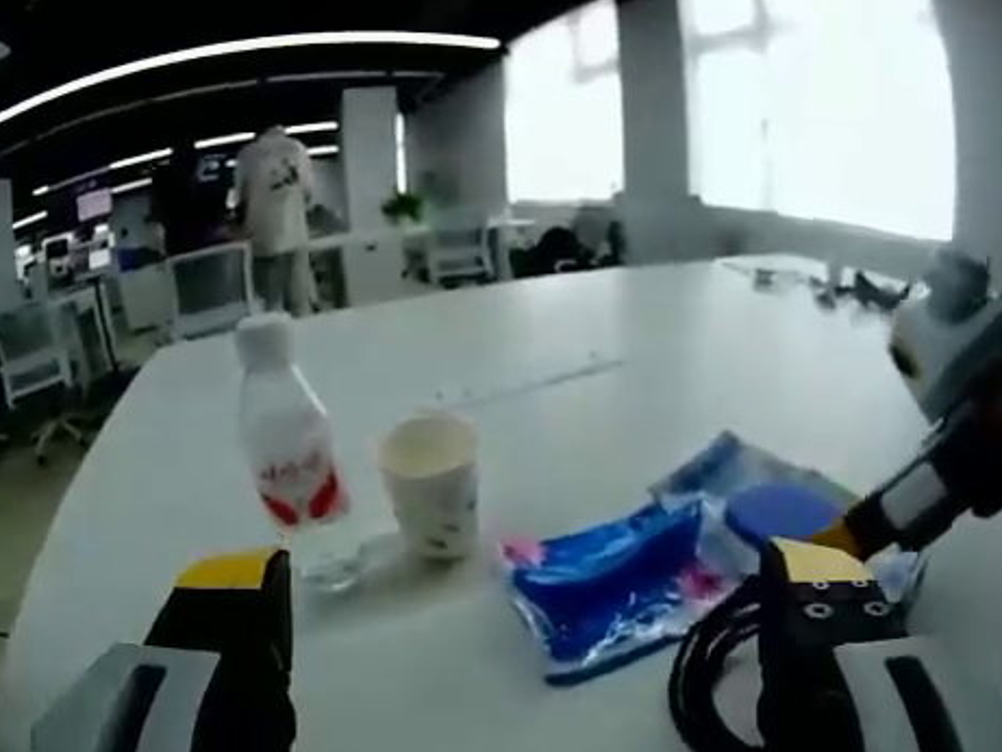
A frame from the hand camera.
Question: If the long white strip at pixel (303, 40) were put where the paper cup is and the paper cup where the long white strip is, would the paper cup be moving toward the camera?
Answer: no

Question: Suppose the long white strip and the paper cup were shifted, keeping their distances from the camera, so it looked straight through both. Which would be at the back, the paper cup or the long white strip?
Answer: the long white strip

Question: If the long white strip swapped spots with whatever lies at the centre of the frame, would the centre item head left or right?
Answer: left

